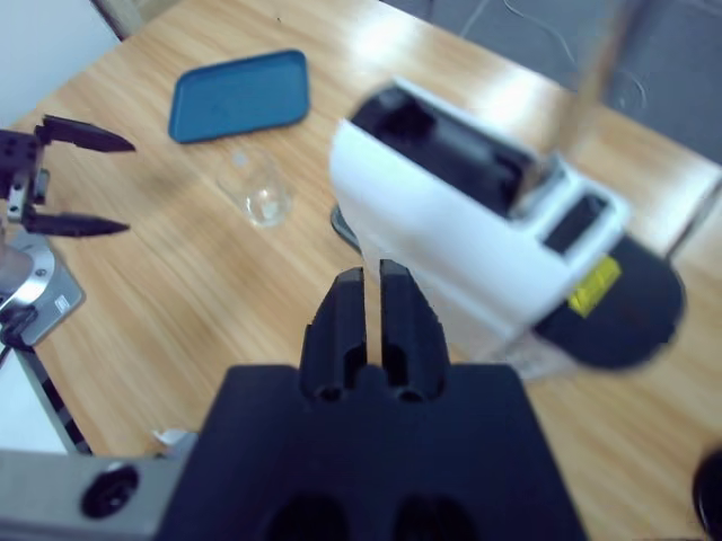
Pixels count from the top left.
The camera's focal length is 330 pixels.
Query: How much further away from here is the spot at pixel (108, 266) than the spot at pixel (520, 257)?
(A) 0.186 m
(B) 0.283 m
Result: B
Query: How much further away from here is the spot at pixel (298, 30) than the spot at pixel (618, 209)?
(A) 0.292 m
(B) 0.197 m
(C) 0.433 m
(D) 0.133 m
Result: C
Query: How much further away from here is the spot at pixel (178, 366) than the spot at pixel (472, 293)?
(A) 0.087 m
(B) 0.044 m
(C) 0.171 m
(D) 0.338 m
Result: C
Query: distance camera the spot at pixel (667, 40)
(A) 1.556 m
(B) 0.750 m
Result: A
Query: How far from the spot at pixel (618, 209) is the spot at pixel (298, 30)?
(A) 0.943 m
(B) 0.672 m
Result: B
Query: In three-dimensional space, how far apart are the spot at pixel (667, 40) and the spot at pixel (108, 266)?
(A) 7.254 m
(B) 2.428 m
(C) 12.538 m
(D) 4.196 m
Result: B
